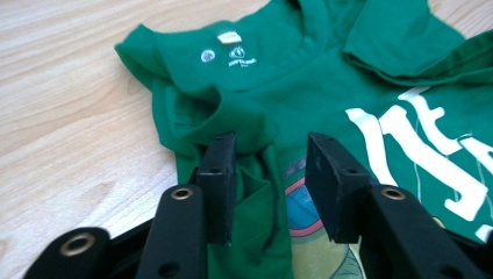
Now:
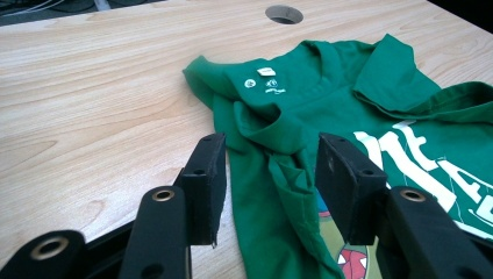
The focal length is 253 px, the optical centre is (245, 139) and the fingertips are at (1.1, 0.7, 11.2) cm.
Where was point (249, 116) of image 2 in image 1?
[192, 106]
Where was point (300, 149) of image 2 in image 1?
[265, 146]
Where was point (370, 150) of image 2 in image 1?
[367, 135]
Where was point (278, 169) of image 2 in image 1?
[239, 174]
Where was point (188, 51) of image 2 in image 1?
[132, 20]
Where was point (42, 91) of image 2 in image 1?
out of view
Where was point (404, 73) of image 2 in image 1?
[413, 21]
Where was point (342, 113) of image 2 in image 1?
[330, 85]
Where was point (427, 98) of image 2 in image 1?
[446, 53]
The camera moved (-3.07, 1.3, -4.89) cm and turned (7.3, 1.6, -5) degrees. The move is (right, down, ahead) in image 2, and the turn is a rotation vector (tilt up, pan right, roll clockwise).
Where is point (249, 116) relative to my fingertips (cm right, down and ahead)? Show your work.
In image 1: (192, 106)
Lens distortion: small
Without the rotation = (192, 106) rotated by (-7.3, -1.6, 5) degrees = (187, 134)
Parallax in x = 187 - 249 = -62 px
Pixels from centre = 187 - 245 = -58 px
Depth = (focal length * move right - pixels from centre * move ahead) / parallax = (253 * (-3.07) - (-58) * (-4.89)) / (-62) = (-776.71 - 283.62) / (-62) = -1060.33 / (-62) = 17.1 cm
Right of the camera = (x - centre x) * depth / focal length = (249 - 245) * 17.1 / 253 = 0.3 cm
Down from the camera = (y - centre y) * depth / focal length = (116 - 139) * 17.1 / 253 = -1.6 cm
From the fingertips = (right, down, depth) - fingertips = (0.3, -1.6, 17.1) - (1.1, 0.7, 11.2) = (-0.8, -2.3, 5.9) cm
Between the fingers? no
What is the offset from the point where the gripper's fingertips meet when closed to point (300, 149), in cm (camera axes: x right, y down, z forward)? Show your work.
In image 1: (265, 146)
Lens distortion: small
Without the rotation = (265, 146) rotated by (-7.3, -1.6, 5) degrees = (256, 180)
Parallax in x = 256 - 300 = -44 px
Pixels from centre = 256 - 245 = 11 px
Depth = (focal length * move right - pixels from centre * move ahead) / parallax = (253 * (-3.07) - 11 * (-4.89)) / (-44) = (-776.71 - (-53.79)) / (-44) = -722.92 / (-44) = 16.4 cm
Right of the camera = (x - centre x) * depth / focal length = (300 - 245) * 16.4 / 253 = 3.6 cm
Down from the camera = (y - centre y) * depth / focal length = (149 - 139) * 16.4 / 253 = 0.6 cm
From the fingertips = (right, down, depth) - fingertips = (3.6, 0.6, 16.4) - (1.1, 0.7, 11.2) = (2.5, -0.1, 5.2) cm
Between the fingers? no
